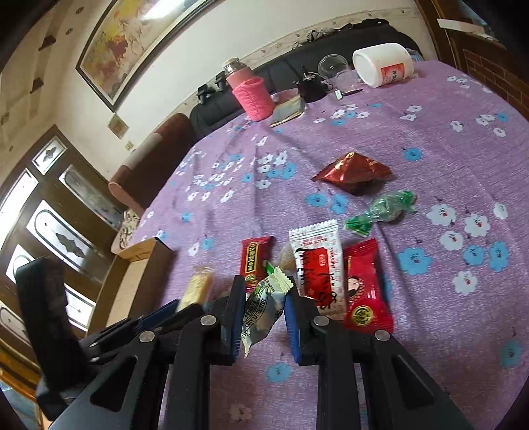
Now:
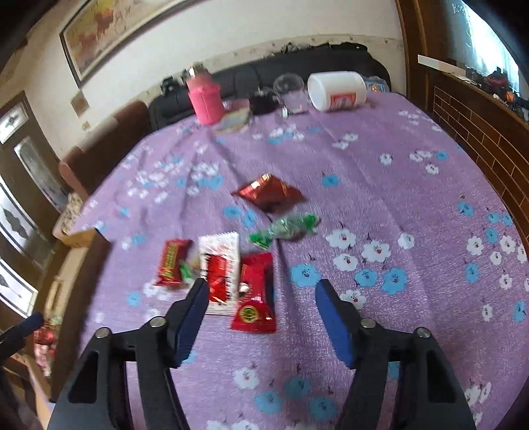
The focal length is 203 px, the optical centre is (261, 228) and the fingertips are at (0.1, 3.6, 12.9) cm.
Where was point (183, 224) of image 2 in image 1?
[261, 220]
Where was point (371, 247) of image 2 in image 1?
[472, 221]
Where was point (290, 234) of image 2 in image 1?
[391, 214]
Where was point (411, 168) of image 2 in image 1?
[482, 133]
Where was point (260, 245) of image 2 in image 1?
[359, 233]
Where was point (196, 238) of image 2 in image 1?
[281, 234]
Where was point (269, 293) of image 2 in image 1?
[381, 287]
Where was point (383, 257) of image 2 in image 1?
[484, 231]
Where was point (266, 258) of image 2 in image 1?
[372, 246]
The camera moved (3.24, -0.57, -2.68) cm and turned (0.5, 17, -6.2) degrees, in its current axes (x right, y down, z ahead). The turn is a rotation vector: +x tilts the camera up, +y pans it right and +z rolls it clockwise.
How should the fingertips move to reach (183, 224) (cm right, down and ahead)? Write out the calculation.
Match in image 1: (261, 220)
Lens distortion: too large to triangulate
Depth by eye: about 25.0 cm
Right of the camera: about -10.0 cm
Down from the camera: about -0.4 cm
From the fingertips = (right, down, depth) - fingertips = (-10.0, -0.4, 25.0) - (0.1, 3.6, 12.9) = (-10.1, -4.0, 12.1) cm
Between the fingers? no
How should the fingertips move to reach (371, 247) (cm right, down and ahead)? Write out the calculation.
Match in image 1: (472, 221)
Lens distortion: too large to triangulate
Depth by eye: about 16.5 cm
Right of the camera: about 10.0 cm
Down from the camera: about 1.8 cm
From the fingertips = (right, down, depth) - fingertips = (10.0, 1.8, 16.5) - (0.1, 3.6, 12.9) = (9.9, -1.8, 3.6) cm
Between the fingers? no
